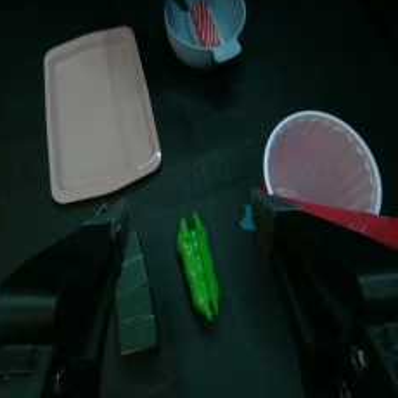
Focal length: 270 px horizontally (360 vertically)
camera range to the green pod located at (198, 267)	0.300 m
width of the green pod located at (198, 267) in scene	0.034 m
